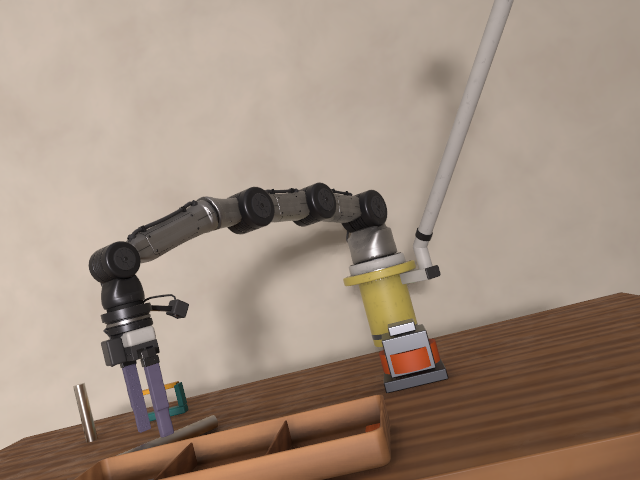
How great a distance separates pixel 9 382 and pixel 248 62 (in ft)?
4.27

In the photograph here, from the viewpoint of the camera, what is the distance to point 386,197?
1.63 meters

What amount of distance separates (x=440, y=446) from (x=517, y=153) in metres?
1.26

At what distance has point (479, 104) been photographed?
5.273 feet

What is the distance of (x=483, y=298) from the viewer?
1593 millimetres

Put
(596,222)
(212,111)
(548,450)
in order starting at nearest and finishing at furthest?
1. (548,450)
2. (596,222)
3. (212,111)

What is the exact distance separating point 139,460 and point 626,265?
4.693 feet

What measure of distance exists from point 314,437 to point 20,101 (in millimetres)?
1667

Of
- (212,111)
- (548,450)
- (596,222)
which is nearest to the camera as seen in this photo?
(548,450)

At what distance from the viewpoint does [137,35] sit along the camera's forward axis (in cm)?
174.0

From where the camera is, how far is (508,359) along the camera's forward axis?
0.77m

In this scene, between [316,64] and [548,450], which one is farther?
[316,64]

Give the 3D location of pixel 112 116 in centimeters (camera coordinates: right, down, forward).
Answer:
(-67.3, -40.1, 174.4)

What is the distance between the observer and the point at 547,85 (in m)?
1.58

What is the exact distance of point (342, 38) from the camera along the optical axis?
1.66 metres

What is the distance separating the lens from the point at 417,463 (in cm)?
49.1

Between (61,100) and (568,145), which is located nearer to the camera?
(568,145)

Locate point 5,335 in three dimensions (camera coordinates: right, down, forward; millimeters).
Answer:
(-1036, 315, 1772)

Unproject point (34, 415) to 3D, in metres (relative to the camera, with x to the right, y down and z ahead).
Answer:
(-0.931, 0.572, 1.754)

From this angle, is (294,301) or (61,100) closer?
(294,301)

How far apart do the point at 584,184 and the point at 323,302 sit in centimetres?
84.2

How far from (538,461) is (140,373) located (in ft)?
4.90

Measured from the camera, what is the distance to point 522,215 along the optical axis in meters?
1.58
